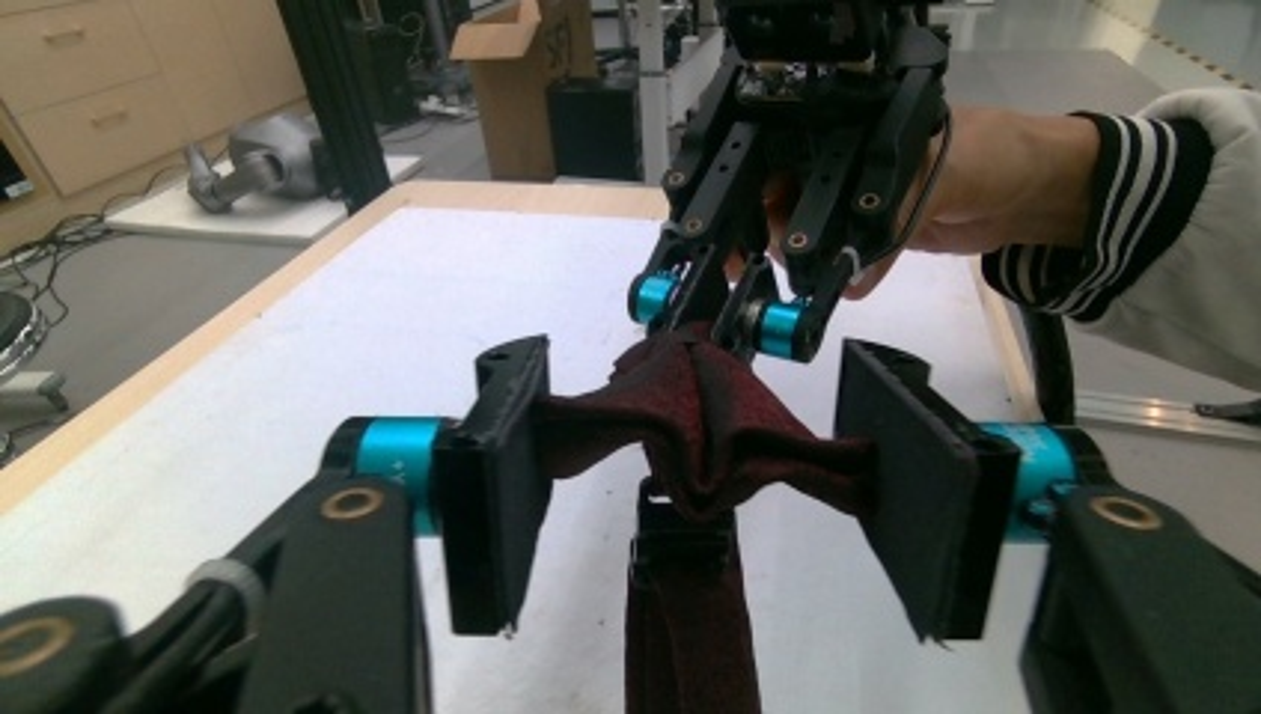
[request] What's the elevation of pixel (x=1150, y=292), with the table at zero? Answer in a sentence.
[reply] Its height is 98 millimetres.
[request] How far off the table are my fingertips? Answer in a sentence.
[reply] The tips are 170 millimetres up.
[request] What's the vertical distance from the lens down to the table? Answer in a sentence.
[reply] It's 244 millimetres up.
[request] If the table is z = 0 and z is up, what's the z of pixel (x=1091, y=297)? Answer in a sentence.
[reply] It's 92 millimetres up.
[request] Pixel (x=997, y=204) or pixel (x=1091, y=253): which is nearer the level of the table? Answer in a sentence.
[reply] Pixel (x=1091, y=253) is lower.
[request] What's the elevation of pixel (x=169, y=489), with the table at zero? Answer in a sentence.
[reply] It's 0 millimetres up.
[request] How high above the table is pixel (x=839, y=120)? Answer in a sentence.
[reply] Its height is 181 millimetres.
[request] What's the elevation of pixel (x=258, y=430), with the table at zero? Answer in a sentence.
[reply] Its height is 0 millimetres.
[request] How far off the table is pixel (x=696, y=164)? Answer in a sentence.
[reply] It's 169 millimetres up.
